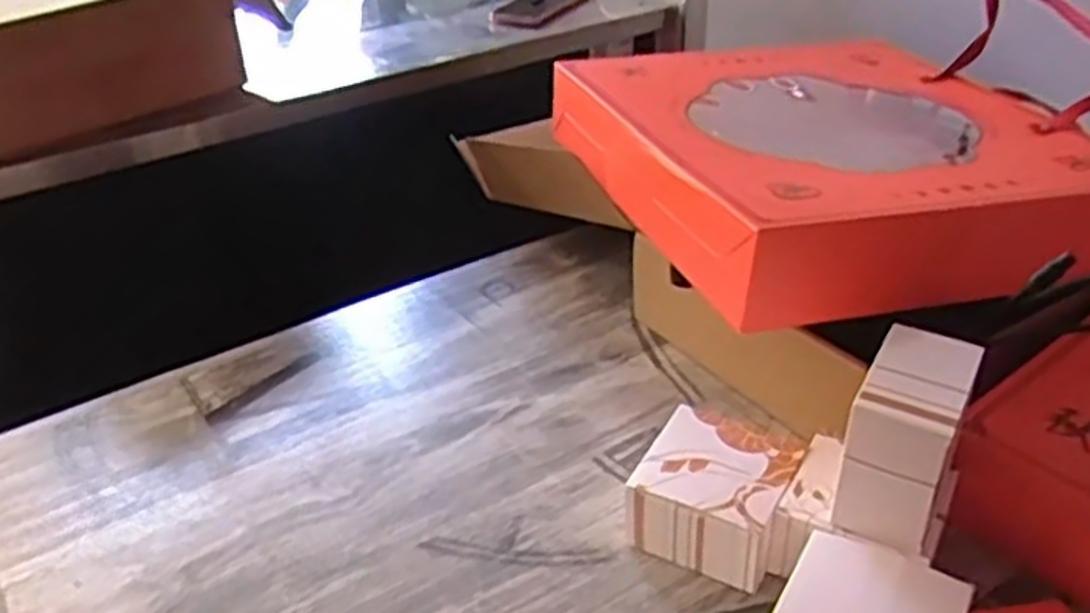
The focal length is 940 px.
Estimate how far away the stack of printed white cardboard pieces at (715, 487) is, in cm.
58.1
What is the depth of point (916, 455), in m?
0.493
